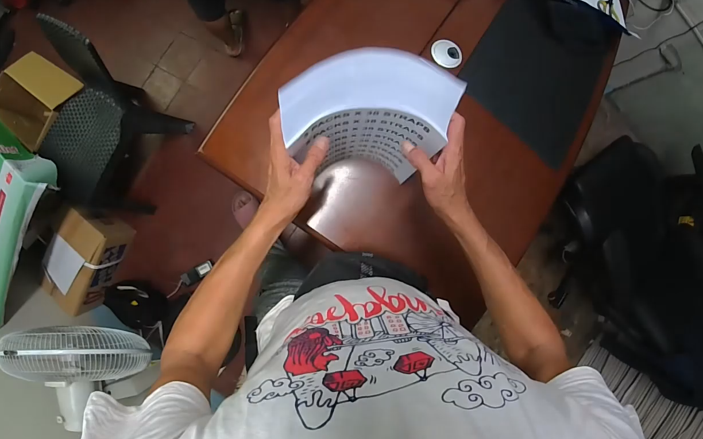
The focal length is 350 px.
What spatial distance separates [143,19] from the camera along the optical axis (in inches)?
51.80

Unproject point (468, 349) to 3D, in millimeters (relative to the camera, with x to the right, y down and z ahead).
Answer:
(111, 116, 298)

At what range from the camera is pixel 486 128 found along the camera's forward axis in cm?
69.2

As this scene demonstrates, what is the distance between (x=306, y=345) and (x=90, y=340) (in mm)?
796

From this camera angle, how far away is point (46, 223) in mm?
1056

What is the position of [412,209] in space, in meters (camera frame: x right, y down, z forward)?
(0.122, -0.021, 0.696)

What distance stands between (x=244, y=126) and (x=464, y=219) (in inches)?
18.19

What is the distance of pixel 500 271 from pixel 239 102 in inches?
22.66

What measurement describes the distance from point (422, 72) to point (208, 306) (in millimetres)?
360

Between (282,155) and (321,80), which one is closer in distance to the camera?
(321,80)

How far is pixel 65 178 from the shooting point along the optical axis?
97.1 centimetres

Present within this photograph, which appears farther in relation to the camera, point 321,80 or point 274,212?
point 274,212

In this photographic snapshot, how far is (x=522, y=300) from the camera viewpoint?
16.56 inches

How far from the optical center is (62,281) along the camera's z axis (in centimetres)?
113.3

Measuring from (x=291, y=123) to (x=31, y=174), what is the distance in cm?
94.0

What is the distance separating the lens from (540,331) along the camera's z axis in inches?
15.69

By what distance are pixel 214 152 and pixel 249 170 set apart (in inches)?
3.30

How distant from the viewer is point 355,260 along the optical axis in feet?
1.934

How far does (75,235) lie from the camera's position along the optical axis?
1117 mm

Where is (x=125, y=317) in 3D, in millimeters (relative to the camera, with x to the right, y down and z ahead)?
(-978, 421, 1268)
